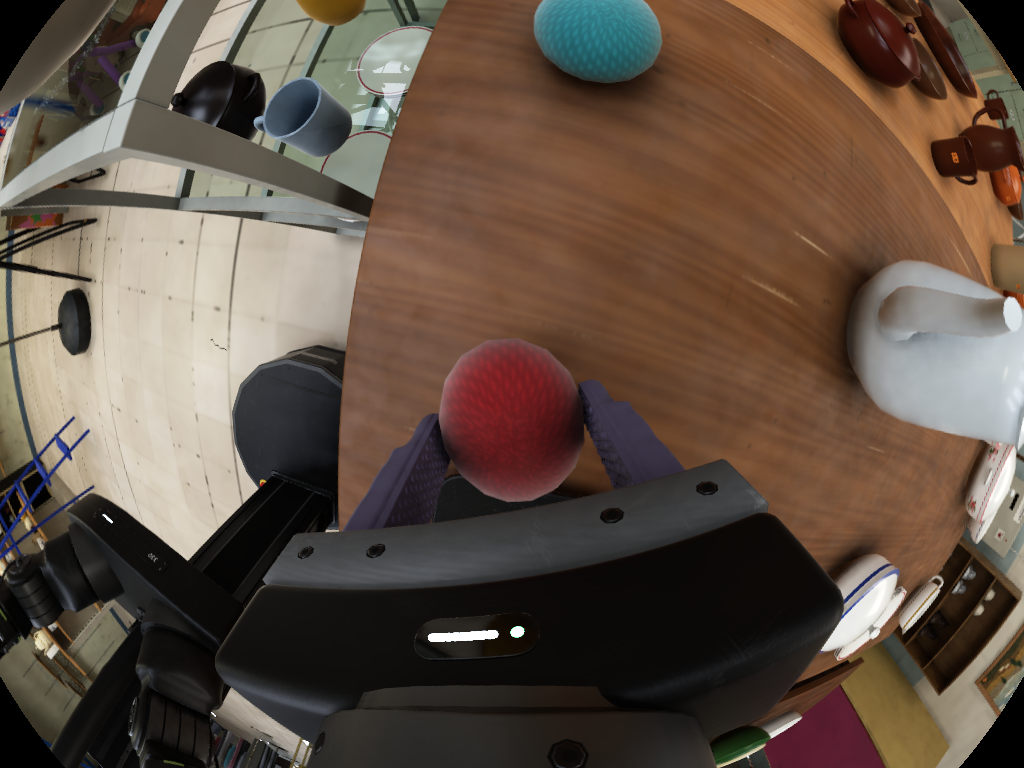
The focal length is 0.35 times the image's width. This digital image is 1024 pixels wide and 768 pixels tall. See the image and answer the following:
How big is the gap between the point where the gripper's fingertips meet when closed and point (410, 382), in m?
0.098

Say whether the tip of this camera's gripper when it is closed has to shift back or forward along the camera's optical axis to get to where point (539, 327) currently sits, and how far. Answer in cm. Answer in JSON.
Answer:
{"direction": "forward", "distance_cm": 5.1}

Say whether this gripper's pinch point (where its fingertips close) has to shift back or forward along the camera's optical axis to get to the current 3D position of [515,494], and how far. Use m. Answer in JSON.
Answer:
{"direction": "back", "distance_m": 0.030}

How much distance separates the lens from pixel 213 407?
1.163 metres

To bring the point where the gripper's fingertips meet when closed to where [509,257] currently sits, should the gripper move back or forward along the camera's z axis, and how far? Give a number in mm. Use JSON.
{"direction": "forward", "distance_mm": 37}

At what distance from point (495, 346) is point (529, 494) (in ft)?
0.225

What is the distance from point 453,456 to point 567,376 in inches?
2.48

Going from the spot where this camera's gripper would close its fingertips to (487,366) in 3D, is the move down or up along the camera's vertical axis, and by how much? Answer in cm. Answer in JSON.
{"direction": "up", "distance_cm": 2.5}

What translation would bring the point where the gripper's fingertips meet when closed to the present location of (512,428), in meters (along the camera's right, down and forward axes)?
(-0.001, 0.000, -0.045)

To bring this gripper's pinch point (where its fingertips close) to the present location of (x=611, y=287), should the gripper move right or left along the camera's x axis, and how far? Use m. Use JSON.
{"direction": "right", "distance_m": 0.066}

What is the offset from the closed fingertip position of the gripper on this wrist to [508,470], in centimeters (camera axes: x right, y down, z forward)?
(-0.2, 1.8, -3.9)

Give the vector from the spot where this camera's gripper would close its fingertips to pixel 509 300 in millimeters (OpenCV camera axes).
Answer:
(-2, -73, 46)

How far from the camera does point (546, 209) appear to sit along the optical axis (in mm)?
213

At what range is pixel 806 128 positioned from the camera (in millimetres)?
177

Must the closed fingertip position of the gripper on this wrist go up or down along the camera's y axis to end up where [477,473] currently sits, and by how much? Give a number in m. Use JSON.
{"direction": "down", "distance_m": 0.021}

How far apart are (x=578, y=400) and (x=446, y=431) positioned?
0.201 ft

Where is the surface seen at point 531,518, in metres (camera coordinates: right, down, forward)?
(0.004, 0.028, 0.070)

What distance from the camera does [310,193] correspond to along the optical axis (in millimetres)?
214

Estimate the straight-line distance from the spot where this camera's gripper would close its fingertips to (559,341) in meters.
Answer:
0.078

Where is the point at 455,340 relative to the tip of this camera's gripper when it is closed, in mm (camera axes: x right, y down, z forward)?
(-39, -48, 54)
